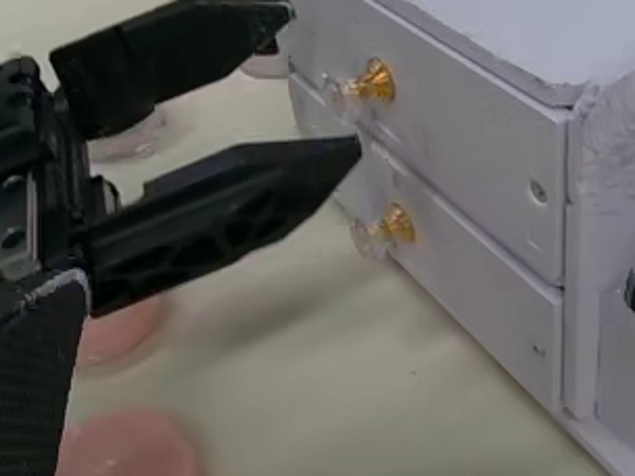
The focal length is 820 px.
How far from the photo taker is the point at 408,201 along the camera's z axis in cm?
26.3

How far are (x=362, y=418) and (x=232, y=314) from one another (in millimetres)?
69

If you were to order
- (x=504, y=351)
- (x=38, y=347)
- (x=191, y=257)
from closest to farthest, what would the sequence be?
(x=38, y=347) < (x=191, y=257) < (x=504, y=351)

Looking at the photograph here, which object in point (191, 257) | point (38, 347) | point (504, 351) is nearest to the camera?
point (38, 347)

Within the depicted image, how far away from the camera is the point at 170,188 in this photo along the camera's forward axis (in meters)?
0.183

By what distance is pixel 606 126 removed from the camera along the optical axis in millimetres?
168

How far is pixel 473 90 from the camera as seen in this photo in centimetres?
19.6

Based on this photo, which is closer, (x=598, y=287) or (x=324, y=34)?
(x=598, y=287)

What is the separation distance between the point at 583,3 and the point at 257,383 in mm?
160

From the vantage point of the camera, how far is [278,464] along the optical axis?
25.4cm

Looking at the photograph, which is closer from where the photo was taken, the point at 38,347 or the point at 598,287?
the point at 38,347

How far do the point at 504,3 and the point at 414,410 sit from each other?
129 mm

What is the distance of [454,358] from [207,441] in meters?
0.085

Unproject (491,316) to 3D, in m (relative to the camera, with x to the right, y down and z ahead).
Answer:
(0.051, 0.023, 0.246)

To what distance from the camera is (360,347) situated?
0.282m

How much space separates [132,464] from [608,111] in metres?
0.173

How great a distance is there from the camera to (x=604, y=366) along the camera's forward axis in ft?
0.710

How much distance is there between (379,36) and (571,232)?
0.263 ft

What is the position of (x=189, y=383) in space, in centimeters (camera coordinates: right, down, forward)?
(-4.5, 5.0, 28.4)

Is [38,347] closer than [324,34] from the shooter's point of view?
Yes

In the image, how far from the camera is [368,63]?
0.239 m

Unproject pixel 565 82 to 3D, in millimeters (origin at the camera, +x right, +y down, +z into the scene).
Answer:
(49, -31, 166)

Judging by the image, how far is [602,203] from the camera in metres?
0.181
